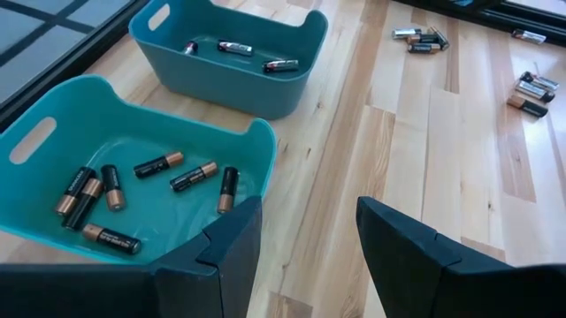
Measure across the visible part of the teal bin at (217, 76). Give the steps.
Actual size ≈ 20.9 cm
Edges: (143, 50), (312, 66)
Size in the image = √((312 − 143)² + (66 − 50)²) = 170 px
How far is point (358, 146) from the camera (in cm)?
35.1
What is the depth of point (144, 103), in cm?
35.2
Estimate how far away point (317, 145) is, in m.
0.345
